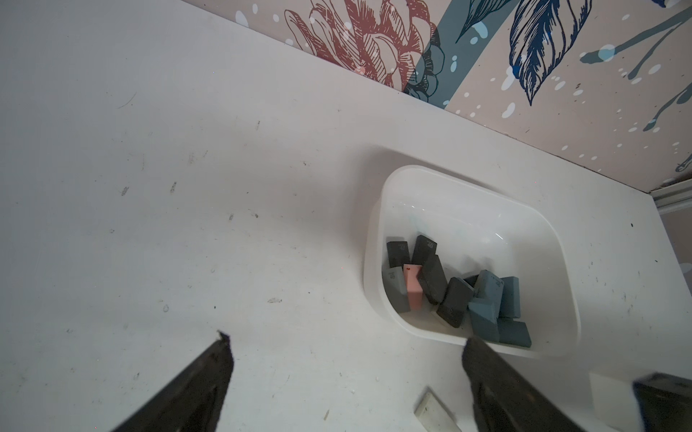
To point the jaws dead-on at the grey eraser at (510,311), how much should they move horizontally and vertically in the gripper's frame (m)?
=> Right: 0.194 metres, down: 0.138 metres.
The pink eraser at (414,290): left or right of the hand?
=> Right.
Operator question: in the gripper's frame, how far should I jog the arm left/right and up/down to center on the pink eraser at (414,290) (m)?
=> Right: 0.077 metres, down: 0.106 metres.
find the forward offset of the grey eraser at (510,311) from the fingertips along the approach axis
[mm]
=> Approximately 141 millimetres.
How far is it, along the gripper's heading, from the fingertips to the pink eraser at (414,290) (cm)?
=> Approximately 13.9 centimetres.
